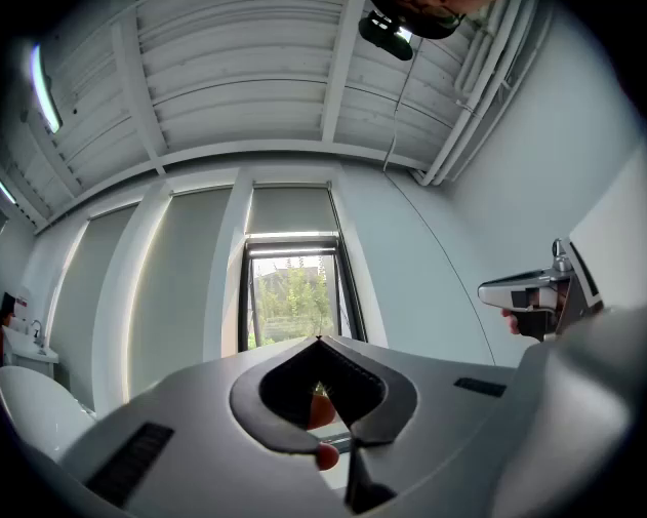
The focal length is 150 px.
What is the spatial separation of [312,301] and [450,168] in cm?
231.4

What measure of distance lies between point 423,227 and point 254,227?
138.9cm

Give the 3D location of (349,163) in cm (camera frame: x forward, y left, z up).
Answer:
(149.3, -27.4, 101.9)

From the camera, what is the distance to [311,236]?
121.7 centimetres

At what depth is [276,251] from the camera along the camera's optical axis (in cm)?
114.7

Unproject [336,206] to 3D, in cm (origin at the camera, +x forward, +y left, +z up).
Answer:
(136.7, -12.1, 47.7)

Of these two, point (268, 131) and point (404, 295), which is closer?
point (404, 295)

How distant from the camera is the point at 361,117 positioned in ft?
3.901

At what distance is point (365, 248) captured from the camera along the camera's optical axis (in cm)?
93.1

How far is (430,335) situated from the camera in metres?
0.712

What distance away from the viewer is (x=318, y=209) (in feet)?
4.398

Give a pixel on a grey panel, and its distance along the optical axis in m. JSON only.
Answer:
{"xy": [290, 208], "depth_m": 1.296}

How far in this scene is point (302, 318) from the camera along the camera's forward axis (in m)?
1.199

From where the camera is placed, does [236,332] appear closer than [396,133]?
Yes

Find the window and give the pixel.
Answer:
[293, 294]

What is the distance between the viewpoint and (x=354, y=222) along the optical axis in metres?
1.035

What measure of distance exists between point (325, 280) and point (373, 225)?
588 millimetres

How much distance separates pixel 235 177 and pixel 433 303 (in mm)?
1869

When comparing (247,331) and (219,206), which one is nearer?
(247,331)
